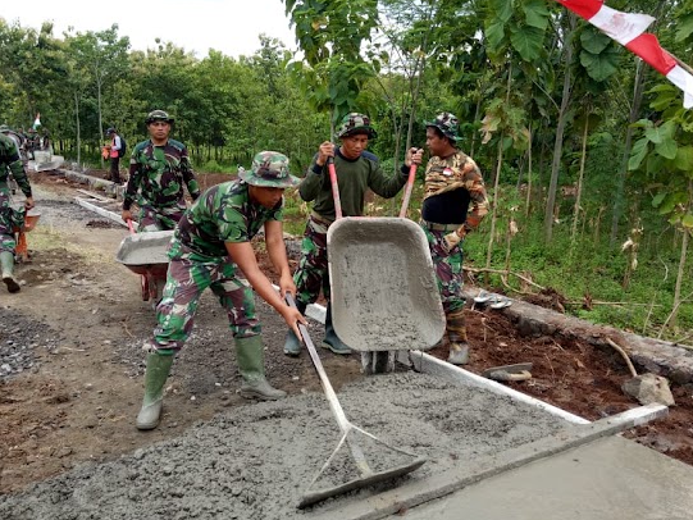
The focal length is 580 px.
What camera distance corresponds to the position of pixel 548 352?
4315 mm

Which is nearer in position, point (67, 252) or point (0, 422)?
point (0, 422)

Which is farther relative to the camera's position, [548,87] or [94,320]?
[548,87]

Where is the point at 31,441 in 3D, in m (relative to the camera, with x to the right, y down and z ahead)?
(-1.68, 0.96, 3.11)

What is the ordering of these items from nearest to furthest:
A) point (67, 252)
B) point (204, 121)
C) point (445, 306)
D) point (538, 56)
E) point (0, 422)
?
1. point (0, 422)
2. point (445, 306)
3. point (538, 56)
4. point (67, 252)
5. point (204, 121)

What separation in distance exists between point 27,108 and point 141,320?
811 inches

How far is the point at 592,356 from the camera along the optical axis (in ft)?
13.8

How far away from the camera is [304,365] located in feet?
13.7

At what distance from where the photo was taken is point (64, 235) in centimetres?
886

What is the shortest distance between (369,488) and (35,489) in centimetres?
148

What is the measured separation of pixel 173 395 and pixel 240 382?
0.43 m

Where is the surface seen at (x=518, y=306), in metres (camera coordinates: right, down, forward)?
(1.49, 0.41, 5.04)

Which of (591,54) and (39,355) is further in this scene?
(591,54)

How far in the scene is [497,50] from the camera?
241 inches

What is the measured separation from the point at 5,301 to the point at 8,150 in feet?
5.16

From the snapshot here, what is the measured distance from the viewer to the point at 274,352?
4.38 meters

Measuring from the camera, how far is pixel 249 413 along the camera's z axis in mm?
3218

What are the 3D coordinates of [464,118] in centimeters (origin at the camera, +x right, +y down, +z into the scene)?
(194, -234, 945)

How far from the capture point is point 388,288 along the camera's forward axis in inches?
155

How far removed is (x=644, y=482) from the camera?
260 centimetres

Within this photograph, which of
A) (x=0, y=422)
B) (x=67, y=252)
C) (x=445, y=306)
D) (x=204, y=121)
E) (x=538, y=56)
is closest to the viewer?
(x=0, y=422)

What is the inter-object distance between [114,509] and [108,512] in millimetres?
28

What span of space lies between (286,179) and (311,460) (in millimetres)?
1363
